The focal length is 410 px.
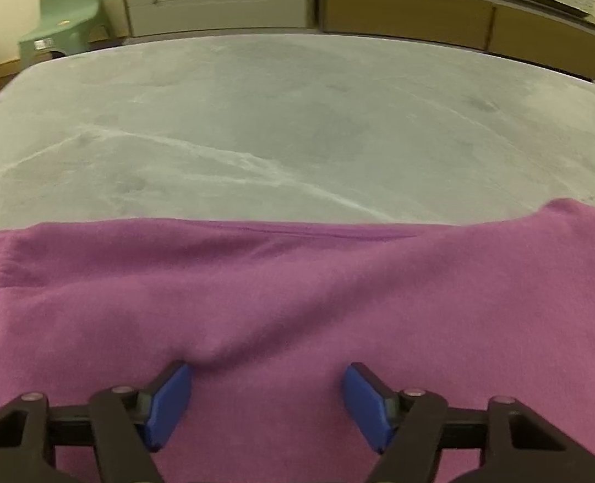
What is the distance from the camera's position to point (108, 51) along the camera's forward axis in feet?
1.452

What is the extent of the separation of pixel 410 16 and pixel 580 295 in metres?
1.257

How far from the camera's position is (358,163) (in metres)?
0.278

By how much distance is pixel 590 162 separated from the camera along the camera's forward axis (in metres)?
0.309

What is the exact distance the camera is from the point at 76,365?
13.6cm

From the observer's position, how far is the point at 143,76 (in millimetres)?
379

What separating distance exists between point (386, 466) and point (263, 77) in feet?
1.178

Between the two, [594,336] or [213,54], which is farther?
[213,54]

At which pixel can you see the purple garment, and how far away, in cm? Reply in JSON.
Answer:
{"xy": [317, 300], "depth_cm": 17.4}

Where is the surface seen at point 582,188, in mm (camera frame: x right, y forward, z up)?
(232, 280, 49)

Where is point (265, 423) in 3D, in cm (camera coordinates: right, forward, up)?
(-1.1, 14.3, -6.7)

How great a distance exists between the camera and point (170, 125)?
309mm

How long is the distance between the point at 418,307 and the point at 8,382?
0.571ft

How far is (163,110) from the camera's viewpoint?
1.074ft

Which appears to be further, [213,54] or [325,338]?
[213,54]

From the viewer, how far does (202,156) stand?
28.0 centimetres

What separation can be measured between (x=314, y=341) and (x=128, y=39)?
1.446 meters

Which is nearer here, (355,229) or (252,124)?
(355,229)
